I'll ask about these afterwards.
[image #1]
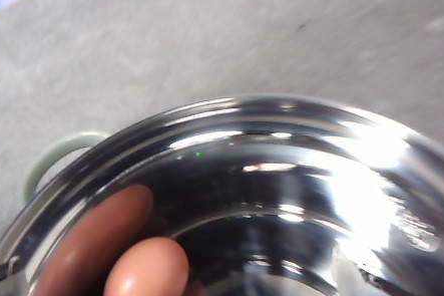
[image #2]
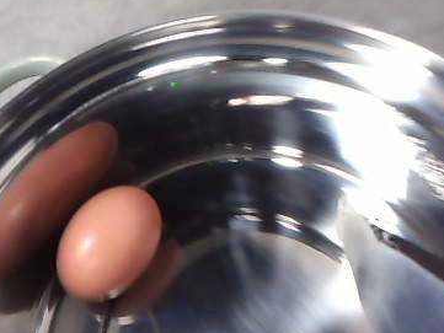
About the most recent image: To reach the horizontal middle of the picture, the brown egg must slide right.
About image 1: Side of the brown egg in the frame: left.
